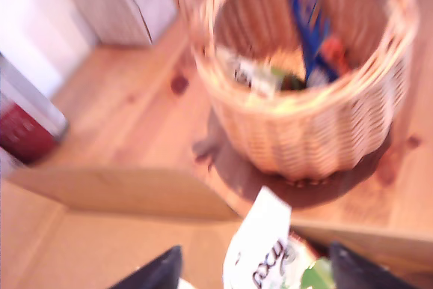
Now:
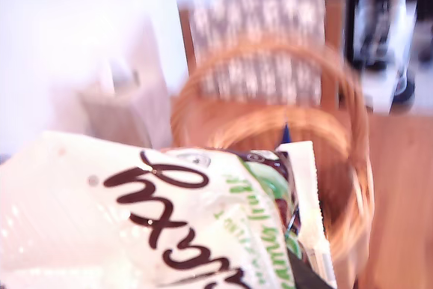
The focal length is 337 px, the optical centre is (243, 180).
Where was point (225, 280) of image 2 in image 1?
moved
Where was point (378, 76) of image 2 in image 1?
out of view
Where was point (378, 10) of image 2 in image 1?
out of view
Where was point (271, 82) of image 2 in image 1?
out of view
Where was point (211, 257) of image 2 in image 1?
moved
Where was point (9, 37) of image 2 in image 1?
out of view
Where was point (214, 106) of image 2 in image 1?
out of view
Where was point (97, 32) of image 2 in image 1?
out of view
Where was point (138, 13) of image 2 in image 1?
out of view
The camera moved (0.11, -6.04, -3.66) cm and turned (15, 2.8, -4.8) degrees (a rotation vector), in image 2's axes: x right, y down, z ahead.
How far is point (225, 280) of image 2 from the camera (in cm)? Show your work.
Same point in image 1: it moved, so can't triangulate
Depth ≈ 8.8 cm
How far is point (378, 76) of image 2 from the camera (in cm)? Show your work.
Same point in image 1: out of view, so can't triangulate
Depth ≈ 133.6 cm
